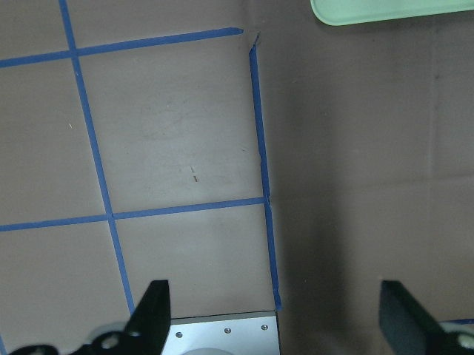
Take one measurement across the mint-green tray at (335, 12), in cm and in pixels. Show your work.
Physical size: about 17.8 cm
Edges: (314, 12), (451, 12)
Size in the image = 451 - 314 = 137 px
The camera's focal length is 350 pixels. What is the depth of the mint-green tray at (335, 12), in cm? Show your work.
Depth = focal length * physical size / size in the image = 350 * 17.8 / 137 = 45.5 cm
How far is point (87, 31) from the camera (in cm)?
45.6
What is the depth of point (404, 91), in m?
0.473
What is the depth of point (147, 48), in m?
0.461
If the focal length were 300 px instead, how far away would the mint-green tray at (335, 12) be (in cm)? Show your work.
Depth = focal length * physical size / size in the image = 300 * 17.8 / 137 = 39.0 cm
